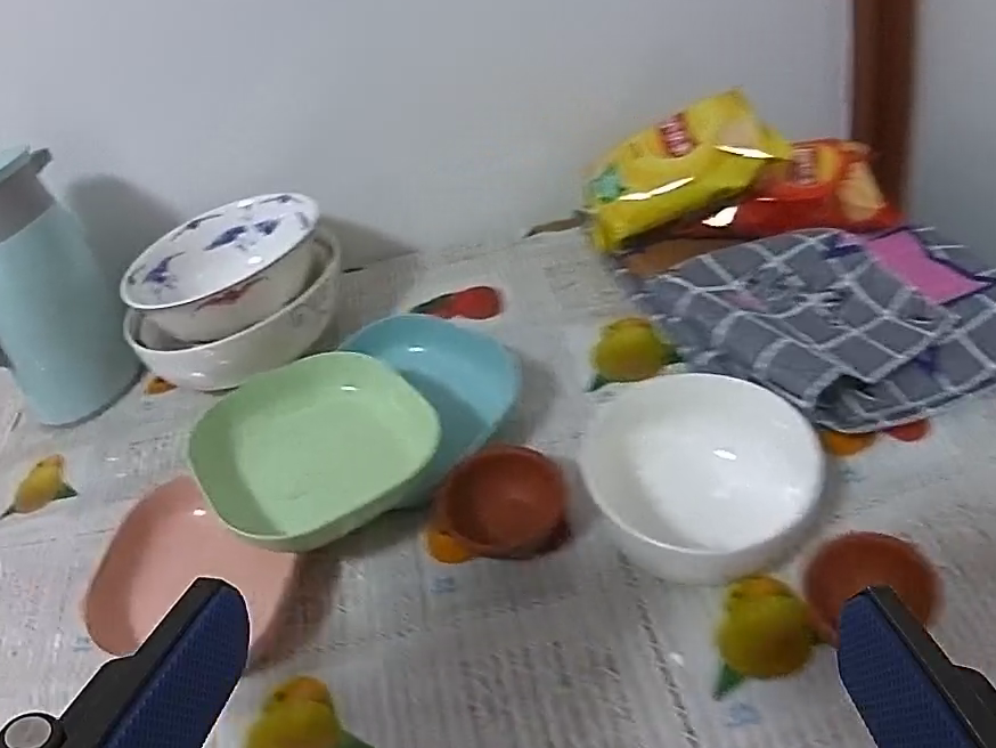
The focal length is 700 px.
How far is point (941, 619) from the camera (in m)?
0.307
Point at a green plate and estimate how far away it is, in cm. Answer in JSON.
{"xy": [298, 456], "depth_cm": 41.7}
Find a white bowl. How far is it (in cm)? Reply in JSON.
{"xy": [702, 472], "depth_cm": 38.9}
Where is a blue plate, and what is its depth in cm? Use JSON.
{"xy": [449, 364], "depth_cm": 48.6}
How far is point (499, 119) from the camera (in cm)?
62.8
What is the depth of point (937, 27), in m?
0.563
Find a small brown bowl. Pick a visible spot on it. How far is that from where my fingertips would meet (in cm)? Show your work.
Where the fingertips would meet: pixel (549, 581), depth ≈ 12.9 cm
Small brown bowl: pixel (500, 503), depth ≈ 40.3 cm
Ahead = object depth − fingertip depth = 40.3 − 12.9 = 27.4 cm
Right of the fingertips ≈ -2.6 cm
Down from the fingertips ≈ 3.0 cm
Total distance = √(ahead² + right² + down²) = √(27.4² + (-2.6)² + 3.0²) = 27.7 cm
